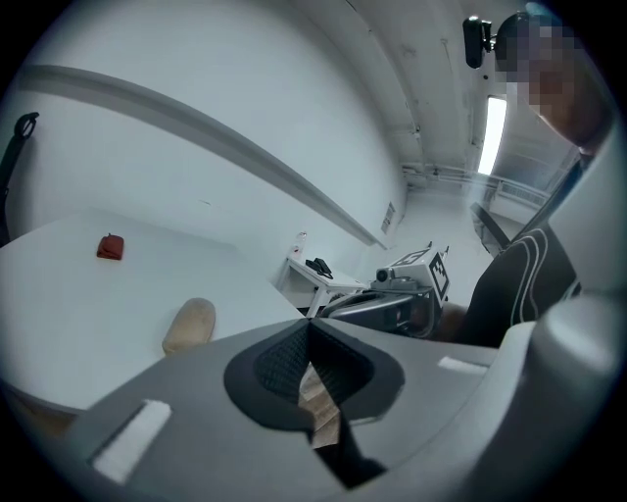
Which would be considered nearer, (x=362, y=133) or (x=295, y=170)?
(x=295, y=170)

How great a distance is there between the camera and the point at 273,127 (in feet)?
2.802

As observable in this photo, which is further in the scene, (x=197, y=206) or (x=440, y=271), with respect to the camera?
(x=197, y=206)

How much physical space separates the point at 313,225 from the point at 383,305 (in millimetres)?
1453

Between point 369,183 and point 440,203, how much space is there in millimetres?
2186

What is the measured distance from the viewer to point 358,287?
154.9 centimetres

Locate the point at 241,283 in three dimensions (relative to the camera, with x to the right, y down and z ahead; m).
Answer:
(-0.292, 0.143, 0.566)

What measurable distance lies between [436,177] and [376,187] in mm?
1549

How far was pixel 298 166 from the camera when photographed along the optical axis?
108.7 cm

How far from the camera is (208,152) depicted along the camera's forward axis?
75.0 cm

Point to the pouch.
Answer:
(191, 324)

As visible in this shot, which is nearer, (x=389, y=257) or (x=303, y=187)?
(x=303, y=187)

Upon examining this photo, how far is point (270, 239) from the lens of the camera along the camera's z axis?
1.279 meters

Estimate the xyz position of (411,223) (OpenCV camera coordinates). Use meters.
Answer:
(2.261, -0.594, 2.967)

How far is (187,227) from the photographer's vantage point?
0.811 meters

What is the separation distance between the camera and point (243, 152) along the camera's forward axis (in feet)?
2.948

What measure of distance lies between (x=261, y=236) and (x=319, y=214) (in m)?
0.684

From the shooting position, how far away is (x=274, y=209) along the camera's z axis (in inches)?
47.83
